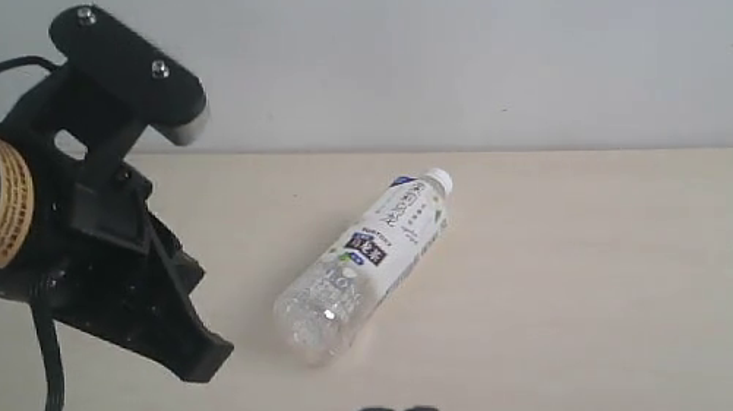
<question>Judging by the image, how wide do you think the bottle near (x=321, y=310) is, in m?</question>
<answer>roughly 0.058 m</answer>
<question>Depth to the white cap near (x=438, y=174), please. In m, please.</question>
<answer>Its depth is about 0.617 m.</answer>
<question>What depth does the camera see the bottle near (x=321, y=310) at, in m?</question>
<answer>I'd estimate 0.510 m.</answer>
